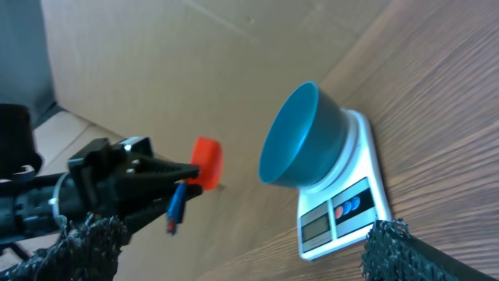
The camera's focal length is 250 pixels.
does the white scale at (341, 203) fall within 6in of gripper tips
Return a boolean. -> false
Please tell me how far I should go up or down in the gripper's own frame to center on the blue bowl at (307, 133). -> down by 2.0in
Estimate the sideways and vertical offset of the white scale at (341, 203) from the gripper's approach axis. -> right by 4.7in / down by 5.4in
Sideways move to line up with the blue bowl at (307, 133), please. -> right by 2.8in
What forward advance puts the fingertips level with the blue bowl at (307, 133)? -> 8.4in
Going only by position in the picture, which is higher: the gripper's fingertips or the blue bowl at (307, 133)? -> the blue bowl at (307, 133)
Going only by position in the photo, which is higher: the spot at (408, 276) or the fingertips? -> the fingertips
